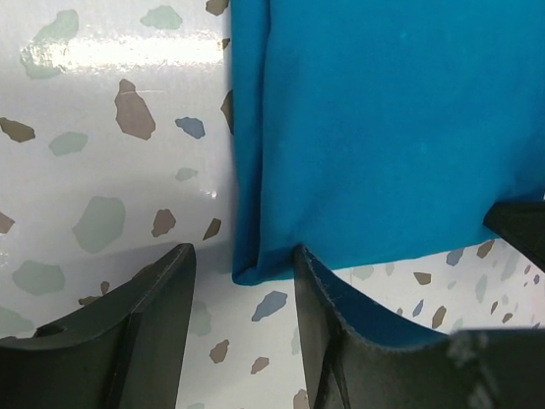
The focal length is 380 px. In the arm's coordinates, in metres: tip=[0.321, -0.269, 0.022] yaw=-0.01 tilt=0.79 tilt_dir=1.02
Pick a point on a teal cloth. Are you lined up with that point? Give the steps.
Teal cloth: at (393, 73)
Spot straight below the gripper: (231, 244)
Error right in the image ~ 0.074 m
Error up in the image ~ 0.071 m
Image right, in the arm's axes = (cos(yaw), sin(yaw)) = (cos(-0.01), sin(-0.01)) = (1.000, -0.010)
Image up, in the arm's axes = (-sin(yaw), cos(yaw)) = (0.010, 1.000)
Move = error right * image right + error up * image up = 0.074 * (1.000, -0.010) + 0.071 * (0.010, 1.000) = (0.075, 0.070) m
Goal = tip + move = (0.321, -0.269) + (0.075, 0.070) = (0.396, -0.199) m
Length of the move = sqrt(0.075**2 + 0.070**2) = 0.103 m
Lined up (within 0.02 m)? 0.103 >= 0.02, so no
